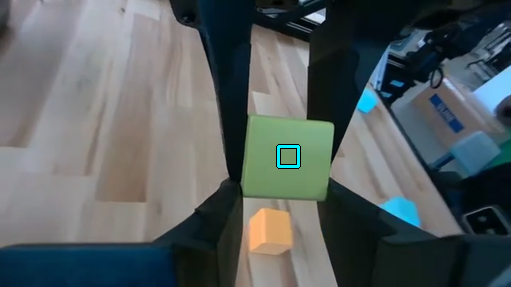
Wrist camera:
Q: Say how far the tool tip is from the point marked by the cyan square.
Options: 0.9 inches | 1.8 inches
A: 0.9 inches
